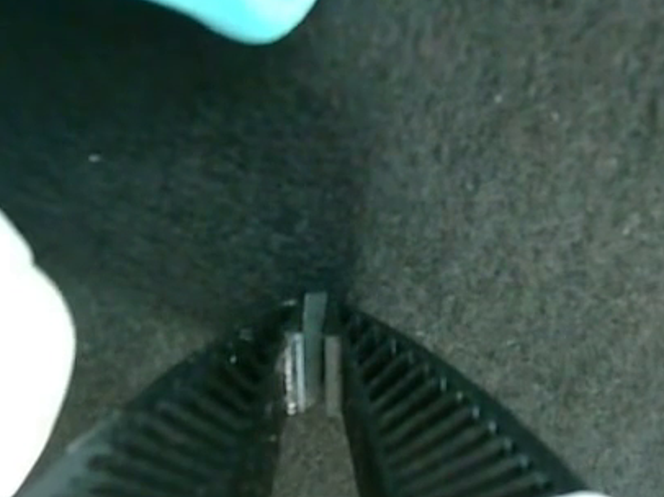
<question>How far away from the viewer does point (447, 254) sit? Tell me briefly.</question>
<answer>In camera coordinates, point (447, 254) has a depth of 5.7 in.</answer>
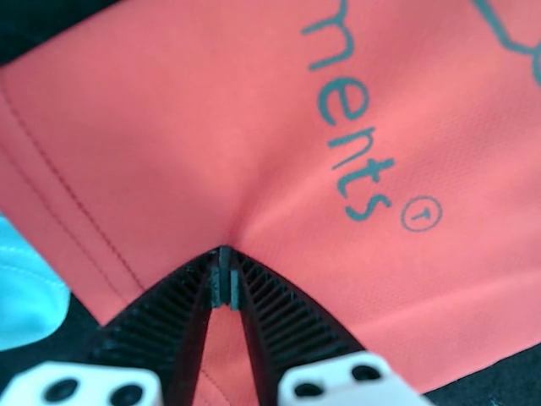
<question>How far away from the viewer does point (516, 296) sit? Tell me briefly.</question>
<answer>In camera coordinates, point (516, 296) has a depth of 6.3 in.</answer>
